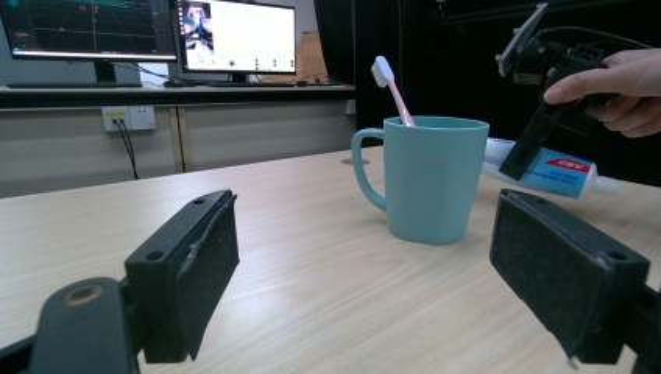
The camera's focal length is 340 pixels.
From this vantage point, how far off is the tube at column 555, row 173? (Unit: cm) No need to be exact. about 33 cm
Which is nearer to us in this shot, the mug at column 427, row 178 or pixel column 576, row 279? pixel column 576, row 279
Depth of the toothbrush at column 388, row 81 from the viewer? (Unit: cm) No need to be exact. about 33 cm
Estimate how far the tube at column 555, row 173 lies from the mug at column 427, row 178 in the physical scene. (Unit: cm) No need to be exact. about 16 cm
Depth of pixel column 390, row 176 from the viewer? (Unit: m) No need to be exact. about 0.29 m
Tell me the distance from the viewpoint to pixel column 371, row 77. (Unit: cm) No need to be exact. about 138 cm
